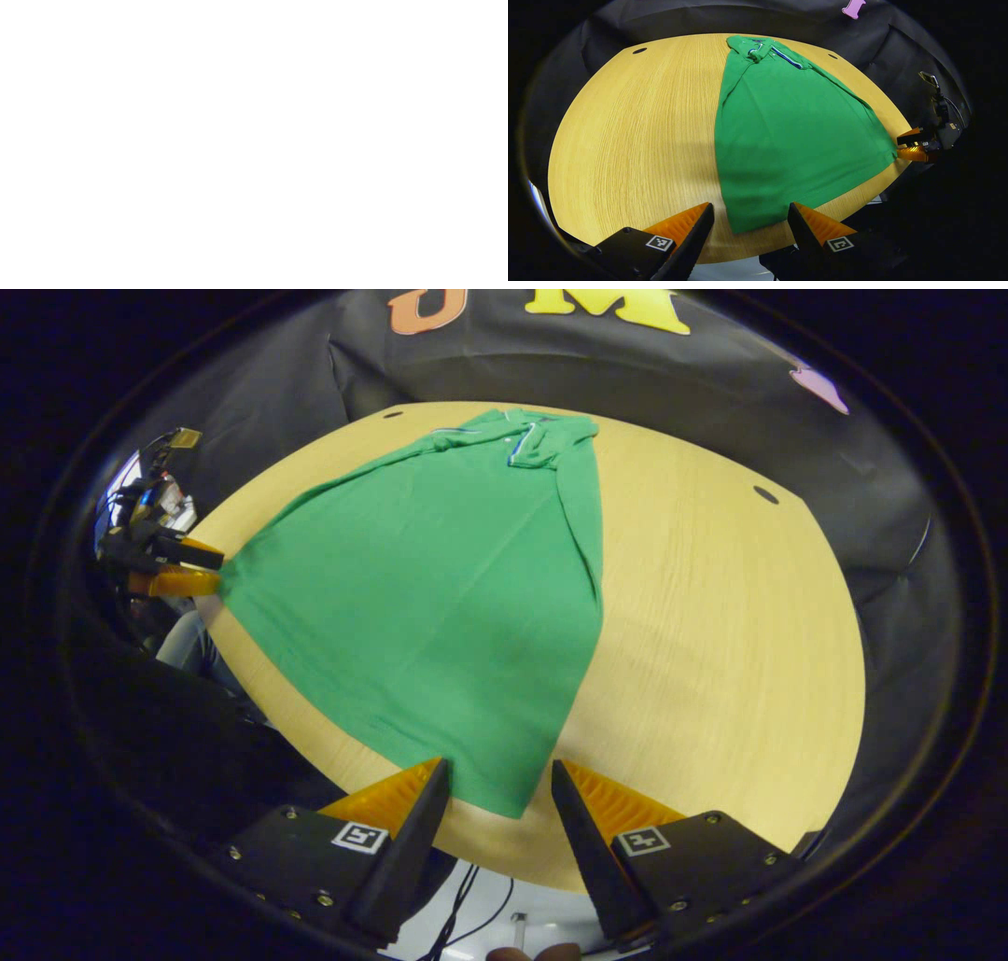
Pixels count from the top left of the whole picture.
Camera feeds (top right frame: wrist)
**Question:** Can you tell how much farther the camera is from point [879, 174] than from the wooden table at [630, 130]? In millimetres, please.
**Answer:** How much farther point [879, 174] is than the wooden table at [630, 130] from the camera: 43 millimetres.

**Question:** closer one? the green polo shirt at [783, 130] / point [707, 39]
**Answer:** The nearer to the camera, of the green polo shirt at [783, 130] and point [707, 39], is the green polo shirt at [783, 130].

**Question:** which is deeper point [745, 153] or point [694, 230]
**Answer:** From the camera's viewpoint, the farther of point [745, 153] and point [694, 230] is point [745, 153].

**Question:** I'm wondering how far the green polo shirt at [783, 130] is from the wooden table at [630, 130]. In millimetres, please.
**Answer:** The real-world distance between the wooden table at [630, 130] and the green polo shirt at [783, 130] is approximately 212 millimetres.

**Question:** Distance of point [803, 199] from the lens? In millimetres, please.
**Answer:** From the viewpoint of this photo, point [803, 199] is 152 millimetres away.

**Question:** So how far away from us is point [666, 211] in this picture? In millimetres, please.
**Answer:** Relative to the camera, point [666, 211] sits at a depth of 116 millimetres.

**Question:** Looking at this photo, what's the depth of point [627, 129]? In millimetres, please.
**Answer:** The depth of point [627, 129] is 154 millimetres.

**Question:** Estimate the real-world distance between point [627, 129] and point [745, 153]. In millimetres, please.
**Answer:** The 3D distance between point [627, 129] and point [745, 153] comes to 169 millimetres.

